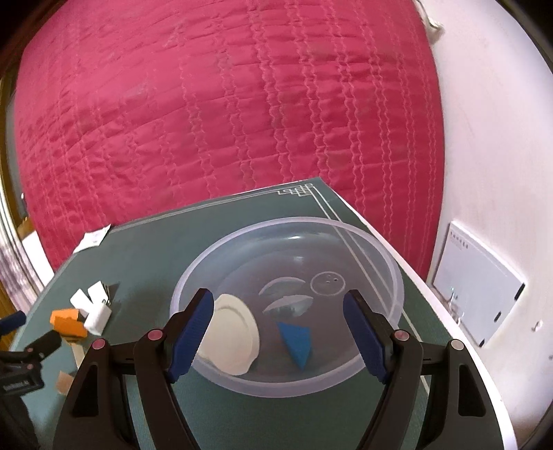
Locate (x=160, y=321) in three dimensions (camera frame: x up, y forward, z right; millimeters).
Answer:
(-102, 208, -137)

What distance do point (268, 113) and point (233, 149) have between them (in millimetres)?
125

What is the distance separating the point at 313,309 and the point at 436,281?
88.5cm

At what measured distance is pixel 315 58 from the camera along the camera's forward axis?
396 mm

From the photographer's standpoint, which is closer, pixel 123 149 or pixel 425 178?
pixel 123 149

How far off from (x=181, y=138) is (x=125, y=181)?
0.21 m

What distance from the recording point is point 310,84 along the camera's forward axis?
0.43 metres

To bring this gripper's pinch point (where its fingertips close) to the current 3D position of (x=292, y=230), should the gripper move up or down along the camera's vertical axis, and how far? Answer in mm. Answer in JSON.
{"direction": "up", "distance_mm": 42}

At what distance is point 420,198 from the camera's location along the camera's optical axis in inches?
23.61

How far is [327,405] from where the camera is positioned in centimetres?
11.5

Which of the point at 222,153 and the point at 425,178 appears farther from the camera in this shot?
the point at 425,178

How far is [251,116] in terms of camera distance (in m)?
0.46

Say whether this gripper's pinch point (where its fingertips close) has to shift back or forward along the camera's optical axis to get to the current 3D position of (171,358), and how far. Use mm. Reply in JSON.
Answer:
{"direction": "back", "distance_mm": 71}

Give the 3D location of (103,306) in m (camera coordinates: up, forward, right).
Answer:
(-0.097, 0.204, -0.234)

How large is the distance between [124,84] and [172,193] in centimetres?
36.5

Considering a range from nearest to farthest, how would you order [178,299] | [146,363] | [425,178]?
[146,363], [178,299], [425,178]

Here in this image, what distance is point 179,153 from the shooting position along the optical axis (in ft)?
1.57

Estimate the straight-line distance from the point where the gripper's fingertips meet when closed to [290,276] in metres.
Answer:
0.11

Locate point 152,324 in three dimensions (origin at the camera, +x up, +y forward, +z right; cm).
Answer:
(-10.6, 20.4, -14.7)

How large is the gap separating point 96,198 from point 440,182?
116.2 cm

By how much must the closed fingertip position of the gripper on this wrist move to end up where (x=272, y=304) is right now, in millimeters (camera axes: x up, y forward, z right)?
(-35, 81, -6)

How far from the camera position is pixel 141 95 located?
38.1 centimetres

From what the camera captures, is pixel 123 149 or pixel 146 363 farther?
pixel 123 149

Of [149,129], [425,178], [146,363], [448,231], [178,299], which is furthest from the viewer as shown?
[448,231]

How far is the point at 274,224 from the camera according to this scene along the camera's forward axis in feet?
0.94

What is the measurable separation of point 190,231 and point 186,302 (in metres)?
0.23

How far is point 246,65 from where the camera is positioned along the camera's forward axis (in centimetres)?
39.3
